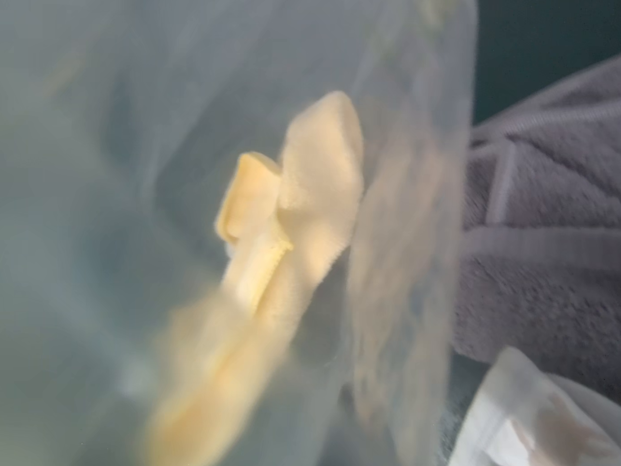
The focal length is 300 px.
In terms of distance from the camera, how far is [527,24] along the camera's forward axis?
0.631 ft

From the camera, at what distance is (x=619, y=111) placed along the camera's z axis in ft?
0.492

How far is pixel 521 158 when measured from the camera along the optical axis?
0.172 meters

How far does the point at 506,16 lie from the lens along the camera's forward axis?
202mm

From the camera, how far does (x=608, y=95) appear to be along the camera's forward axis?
15.5 cm

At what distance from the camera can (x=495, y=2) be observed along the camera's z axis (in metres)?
0.209
